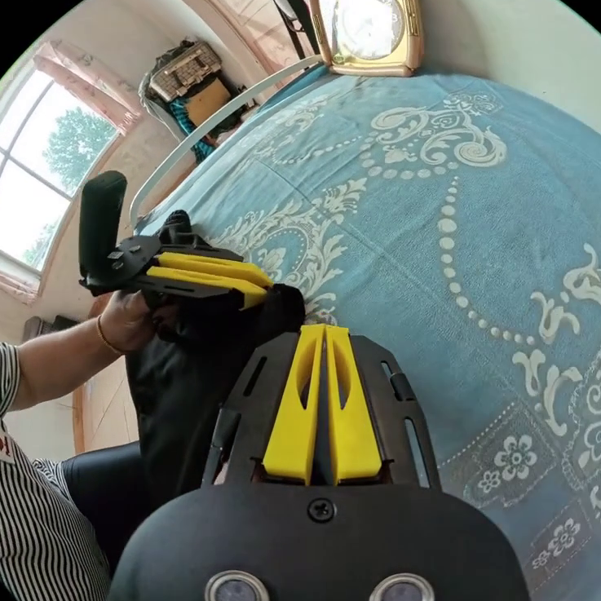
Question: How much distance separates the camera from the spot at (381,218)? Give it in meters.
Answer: ~0.209 m

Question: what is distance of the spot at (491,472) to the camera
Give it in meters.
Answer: ~0.086 m

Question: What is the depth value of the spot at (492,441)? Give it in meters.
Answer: ~0.096 m

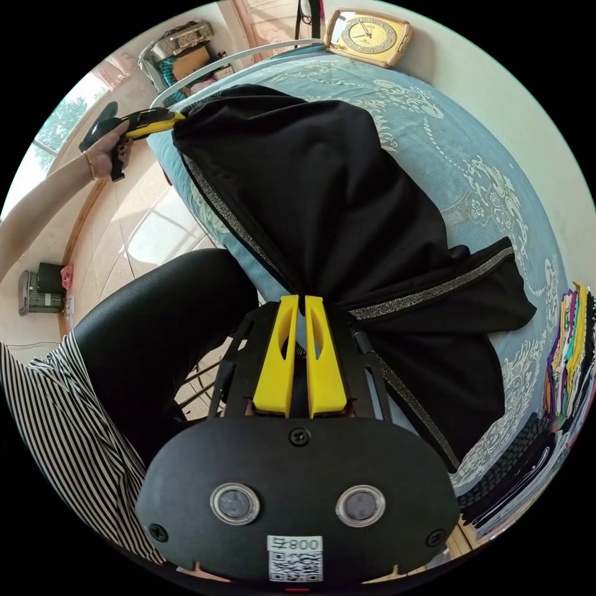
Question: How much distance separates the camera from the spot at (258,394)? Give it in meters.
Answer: ~0.061 m

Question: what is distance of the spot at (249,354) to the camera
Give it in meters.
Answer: ~0.077 m

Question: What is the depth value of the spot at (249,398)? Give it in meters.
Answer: ~0.061 m

